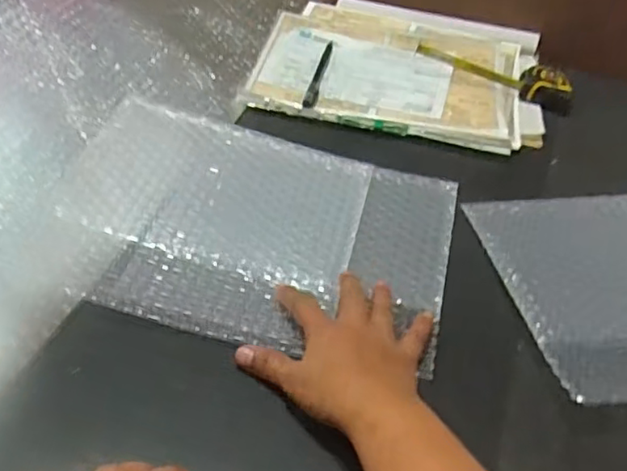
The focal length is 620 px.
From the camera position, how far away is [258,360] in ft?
1.430

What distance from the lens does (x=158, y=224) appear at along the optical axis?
1.724 feet

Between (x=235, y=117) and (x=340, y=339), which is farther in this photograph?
(x=235, y=117)

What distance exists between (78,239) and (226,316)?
0.451 ft

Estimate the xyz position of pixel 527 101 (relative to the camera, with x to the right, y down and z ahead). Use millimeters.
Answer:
(257, -161, 751)

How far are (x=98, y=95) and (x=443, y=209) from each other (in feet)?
1.161

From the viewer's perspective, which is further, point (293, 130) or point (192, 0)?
point (192, 0)

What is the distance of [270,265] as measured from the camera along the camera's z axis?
0.509 meters

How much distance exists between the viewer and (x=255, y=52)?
76.8cm

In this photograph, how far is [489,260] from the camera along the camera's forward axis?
0.539m

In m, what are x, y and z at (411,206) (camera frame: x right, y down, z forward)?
(0.092, -0.027, 0.587)

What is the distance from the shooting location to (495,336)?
1.573 ft

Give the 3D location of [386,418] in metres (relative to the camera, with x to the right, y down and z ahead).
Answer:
(0.042, 0.105, 0.356)

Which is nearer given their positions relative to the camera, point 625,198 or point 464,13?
point 625,198

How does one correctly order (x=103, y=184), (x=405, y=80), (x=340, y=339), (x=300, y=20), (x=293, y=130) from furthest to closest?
(x=300, y=20) > (x=405, y=80) > (x=293, y=130) > (x=103, y=184) > (x=340, y=339)

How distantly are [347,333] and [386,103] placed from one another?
367 millimetres

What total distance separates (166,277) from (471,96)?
1.436 ft

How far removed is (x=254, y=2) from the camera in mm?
838

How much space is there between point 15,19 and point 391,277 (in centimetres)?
45.4

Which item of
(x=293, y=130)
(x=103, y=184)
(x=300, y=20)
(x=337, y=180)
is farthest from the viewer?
(x=300, y=20)

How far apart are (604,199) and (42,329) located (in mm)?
522

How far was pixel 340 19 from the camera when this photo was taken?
2.803ft

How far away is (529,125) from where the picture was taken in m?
0.720
